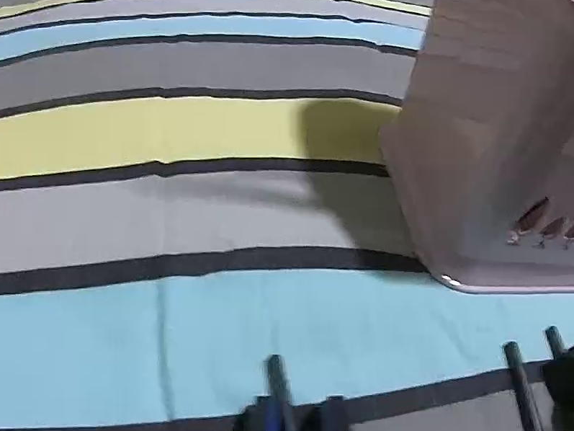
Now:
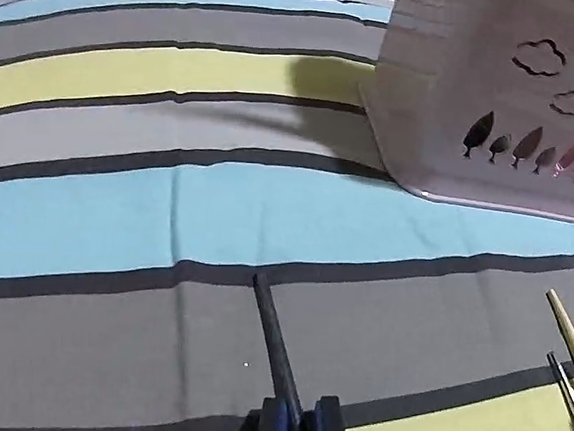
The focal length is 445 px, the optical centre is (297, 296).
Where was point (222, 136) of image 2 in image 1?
[218, 227]
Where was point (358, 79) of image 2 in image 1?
[378, 126]
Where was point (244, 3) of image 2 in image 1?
[241, 31]
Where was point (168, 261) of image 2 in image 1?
[160, 416]
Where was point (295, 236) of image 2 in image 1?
[311, 368]
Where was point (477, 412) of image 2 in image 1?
out of view
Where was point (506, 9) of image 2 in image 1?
out of view
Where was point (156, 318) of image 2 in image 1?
out of view
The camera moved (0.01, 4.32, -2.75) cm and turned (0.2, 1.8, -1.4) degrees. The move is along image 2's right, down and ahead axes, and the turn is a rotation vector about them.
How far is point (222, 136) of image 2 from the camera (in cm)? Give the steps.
In image 1: (218, 227)
Lens distortion: too large to triangulate
Depth: about 17.9 cm
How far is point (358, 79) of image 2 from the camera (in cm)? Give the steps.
In image 1: (378, 126)
Lens distortion: too large to triangulate
Depth: about 22.9 cm
